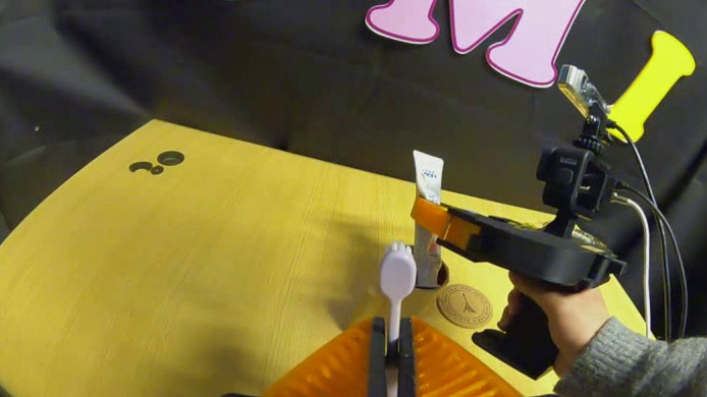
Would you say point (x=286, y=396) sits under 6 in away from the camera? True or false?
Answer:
True.
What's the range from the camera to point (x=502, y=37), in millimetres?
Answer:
Approx. 441 mm.
